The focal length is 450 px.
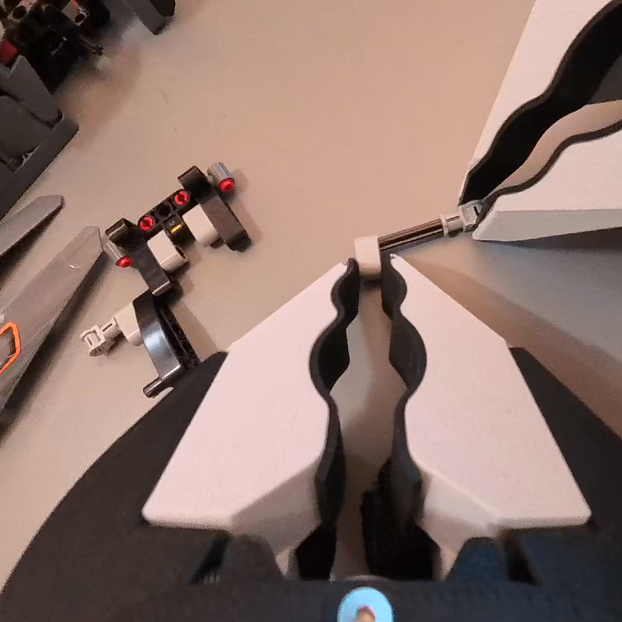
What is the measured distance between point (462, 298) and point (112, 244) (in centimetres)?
13.1

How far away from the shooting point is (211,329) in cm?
16.8

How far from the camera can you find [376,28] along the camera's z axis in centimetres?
17.6

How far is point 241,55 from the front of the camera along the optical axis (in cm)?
19.2

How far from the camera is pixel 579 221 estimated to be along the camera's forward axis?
0.100 metres

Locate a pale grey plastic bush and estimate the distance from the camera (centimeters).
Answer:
(366,250), 14.8 centimeters

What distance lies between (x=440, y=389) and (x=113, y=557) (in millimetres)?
56

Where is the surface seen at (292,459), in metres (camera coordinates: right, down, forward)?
(-0.002, 0.024, 0.073)

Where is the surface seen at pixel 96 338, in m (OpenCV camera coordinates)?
(-0.075, 0.010, 0.173)

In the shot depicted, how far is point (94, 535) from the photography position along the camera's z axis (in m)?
0.066

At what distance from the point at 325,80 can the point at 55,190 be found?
123 mm

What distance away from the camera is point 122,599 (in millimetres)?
58

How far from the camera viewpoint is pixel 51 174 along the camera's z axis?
0.207 metres

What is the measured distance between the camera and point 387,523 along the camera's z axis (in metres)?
0.135
